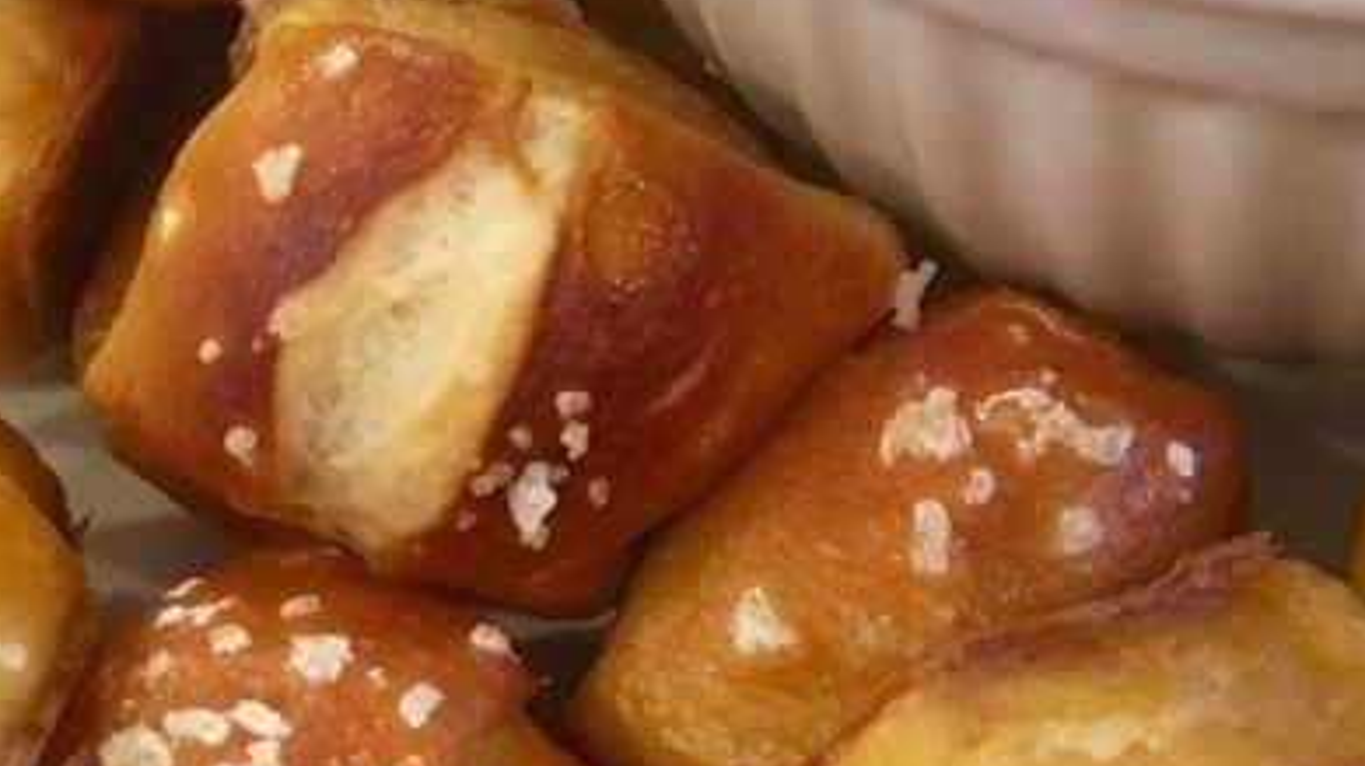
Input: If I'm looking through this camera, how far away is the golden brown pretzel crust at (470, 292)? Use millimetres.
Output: 260
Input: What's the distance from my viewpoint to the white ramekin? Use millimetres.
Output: 262
